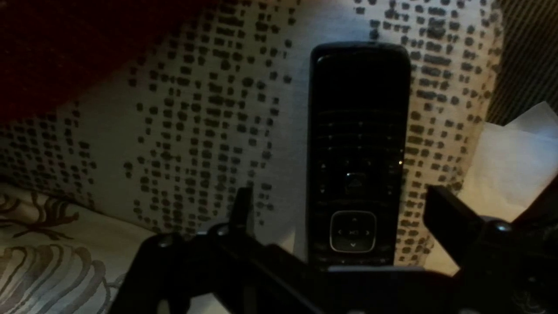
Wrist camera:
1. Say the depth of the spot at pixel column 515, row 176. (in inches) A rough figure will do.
12 inches.
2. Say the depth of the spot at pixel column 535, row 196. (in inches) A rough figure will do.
11 inches.
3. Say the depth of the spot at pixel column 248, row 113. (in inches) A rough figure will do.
7 inches.
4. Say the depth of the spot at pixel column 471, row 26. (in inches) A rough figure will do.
7 inches.
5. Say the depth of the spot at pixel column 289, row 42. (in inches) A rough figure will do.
7 inches.
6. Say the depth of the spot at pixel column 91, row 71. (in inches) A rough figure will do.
7 inches.
